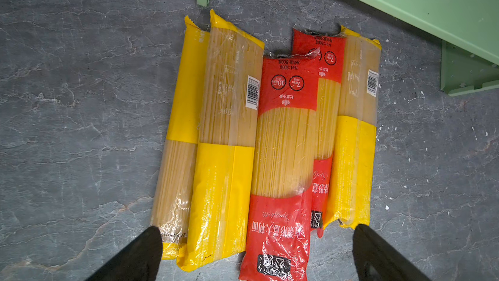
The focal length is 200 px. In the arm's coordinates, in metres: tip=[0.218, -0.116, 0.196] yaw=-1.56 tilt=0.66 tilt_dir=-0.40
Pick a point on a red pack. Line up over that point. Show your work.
Red pack: at (275, 261)
Going straight down, the gripper lands at: (221, 191)
Gap right in the image ≈ 0.067 m
Gap up in the image ≈ -0.083 m
Image right, in the arm's axes = (cos(yaw), sin(yaw)) = (cos(-1.56), sin(-1.56)) = (0.011, -1.000)
Image up, in the arm's axes = (-sin(yaw), cos(yaw)) = (1.000, 0.011)
Move = gap right · image right + gap up · image up = 0.067 · (0.011, -1.000) + (-0.083) · (1.000, 0.011) = (-0.082, -0.068) m
Goal = tip + move = (0.218, -0.116) + (-0.082, -0.068) = (0.136, -0.184) m
Distance to move = √((-0.082)² + (-0.068)²) = 0.107 m
Lined up before the move (within 0.02 m)? 0.107 ≥ 0.02, so no
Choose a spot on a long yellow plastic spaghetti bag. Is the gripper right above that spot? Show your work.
Long yellow plastic spaghetti bag: at (174, 189)
Going straight down, the gripper lands at: (221, 191)
Gap right in the image ≈ -0.052 m
Gap up in the image ≈ 0.002 m
Image right, in the arm's axes = (cos(yaw), sin(yaw)) = (cos(-1.56), sin(-1.56)) = (0.011, -1.000)
Image up, in the arm's axes = (-sin(yaw), cos(yaw)) = (1.000, 0.011)
Move = gap right · image right + gap up · image up = -0.052 · (0.011, -1.000) + 0.002 · (1.000, 0.011) = (0.001, 0.052) m
Goal = tip + move = (0.218, -0.116) + (0.001, 0.052) = (0.219, -0.064) m
Distance to move = √(0.001² + 0.052²) = 0.052 m
Lined up (within 0.02 m)? 0.052 ≥ 0.02, so no
